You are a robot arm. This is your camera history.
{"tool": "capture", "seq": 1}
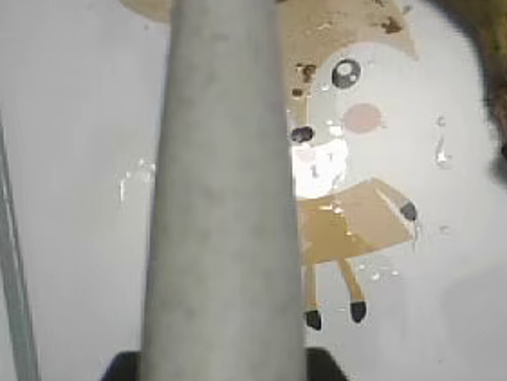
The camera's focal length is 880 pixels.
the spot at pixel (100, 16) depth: 327 millimetres
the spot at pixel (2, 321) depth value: 315 millimetres
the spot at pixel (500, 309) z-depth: 300 millimetres
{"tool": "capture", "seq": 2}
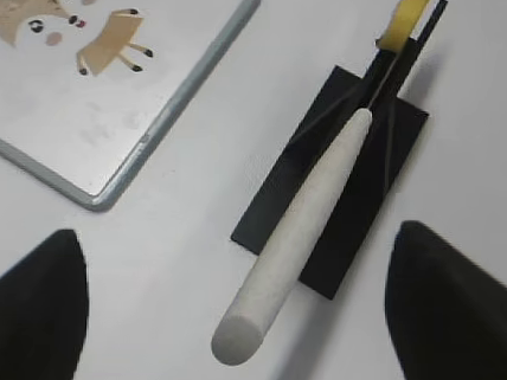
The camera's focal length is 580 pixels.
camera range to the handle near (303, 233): 250 millimetres
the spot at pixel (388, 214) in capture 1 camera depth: 308 millimetres
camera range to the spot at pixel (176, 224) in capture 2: 396 millimetres
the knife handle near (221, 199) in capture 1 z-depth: 102 millimetres
